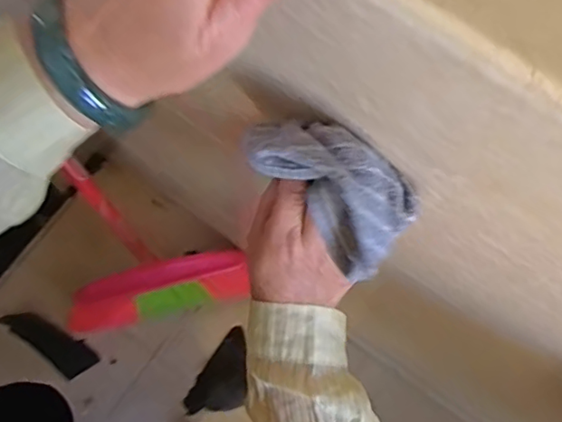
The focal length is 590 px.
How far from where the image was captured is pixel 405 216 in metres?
0.32

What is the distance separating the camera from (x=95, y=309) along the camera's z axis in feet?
3.24

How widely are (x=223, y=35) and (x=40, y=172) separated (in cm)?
12.0

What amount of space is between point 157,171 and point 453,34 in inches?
35.64

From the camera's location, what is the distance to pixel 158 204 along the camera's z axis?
1.08 meters

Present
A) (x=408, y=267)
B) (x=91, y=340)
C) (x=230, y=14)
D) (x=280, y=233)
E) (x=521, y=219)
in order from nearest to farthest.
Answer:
(x=230, y=14)
(x=521, y=219)
(x=280, y=233)
(x=408, y=267)
(x=91, y=340)

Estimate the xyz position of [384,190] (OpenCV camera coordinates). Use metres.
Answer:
(0.054, -0.011, 0.308)

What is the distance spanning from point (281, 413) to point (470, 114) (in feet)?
0.79

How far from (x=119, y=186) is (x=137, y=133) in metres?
0.11

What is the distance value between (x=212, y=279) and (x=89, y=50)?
786mm

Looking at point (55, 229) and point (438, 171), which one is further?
point (55, 229)

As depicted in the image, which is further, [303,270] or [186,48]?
[303,270]

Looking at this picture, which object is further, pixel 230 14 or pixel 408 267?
pixel 408 267

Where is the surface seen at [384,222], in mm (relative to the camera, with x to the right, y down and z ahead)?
(55, 6, 313)

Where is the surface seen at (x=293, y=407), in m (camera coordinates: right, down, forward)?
(0.008, 0.131, 0.391)

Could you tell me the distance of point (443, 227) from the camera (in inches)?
13.83

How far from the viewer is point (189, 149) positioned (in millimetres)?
1054

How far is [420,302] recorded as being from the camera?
900 mm

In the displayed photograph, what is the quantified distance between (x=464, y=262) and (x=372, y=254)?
0.10m

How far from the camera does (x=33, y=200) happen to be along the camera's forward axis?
0.30 meters

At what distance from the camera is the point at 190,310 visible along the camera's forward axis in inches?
39.22

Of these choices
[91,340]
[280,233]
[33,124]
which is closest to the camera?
[33,124]

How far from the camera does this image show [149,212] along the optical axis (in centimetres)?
108.3
